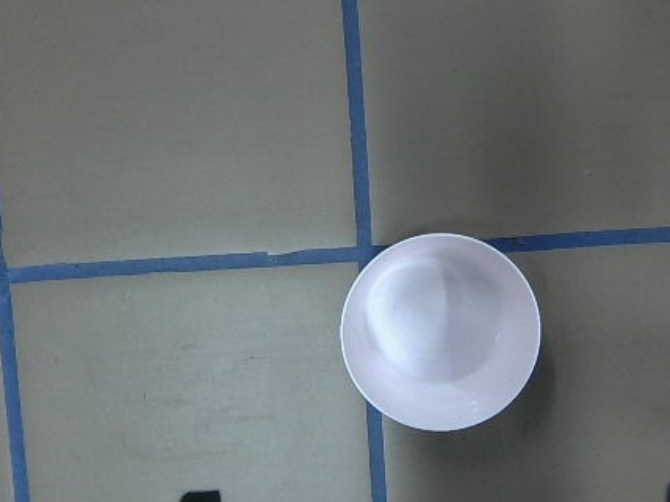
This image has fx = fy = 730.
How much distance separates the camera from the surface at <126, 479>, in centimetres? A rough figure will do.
50 cm.
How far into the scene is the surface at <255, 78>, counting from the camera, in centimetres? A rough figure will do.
About 47 cm.
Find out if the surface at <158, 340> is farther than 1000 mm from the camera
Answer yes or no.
no
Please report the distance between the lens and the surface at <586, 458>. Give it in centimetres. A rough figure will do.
48 cm.
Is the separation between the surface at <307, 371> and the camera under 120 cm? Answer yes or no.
yes
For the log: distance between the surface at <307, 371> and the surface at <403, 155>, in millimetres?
Around 156 mm.
